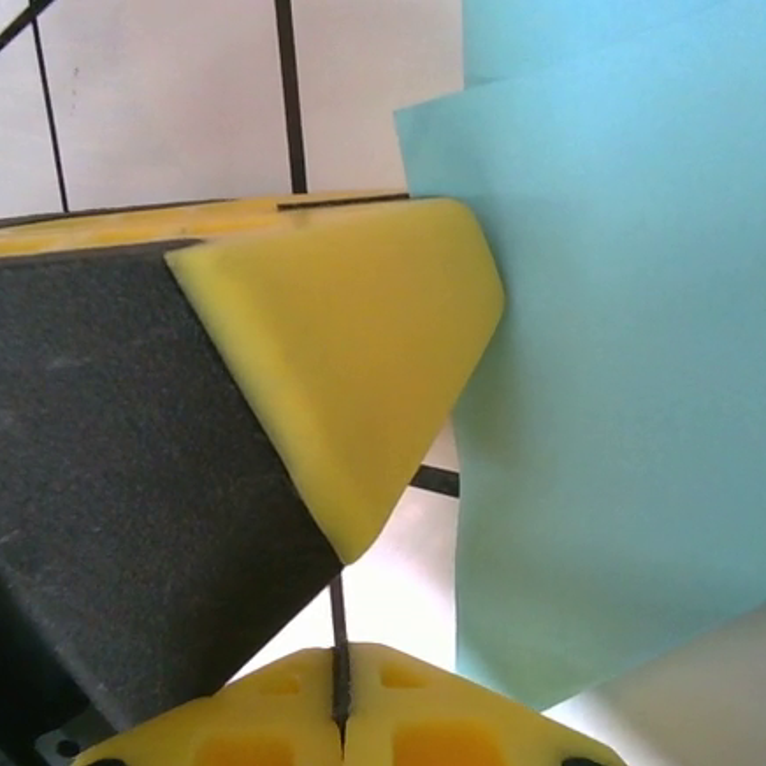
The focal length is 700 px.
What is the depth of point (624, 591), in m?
0.084
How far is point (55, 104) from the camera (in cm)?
17.5
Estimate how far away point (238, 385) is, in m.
0.062
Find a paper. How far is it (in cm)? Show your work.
Pixel: (672, 413)
Edge pixels: (640, 37), (707, 627)
Size in the image = √((707 − 640)² + (627 − 37)²) = 594 px
Physical size ≈ 6.3 cm
Depth = focal length × physical size ÷ size in the image = 700 × 6.3 ÷ 594 = 7.4 cm
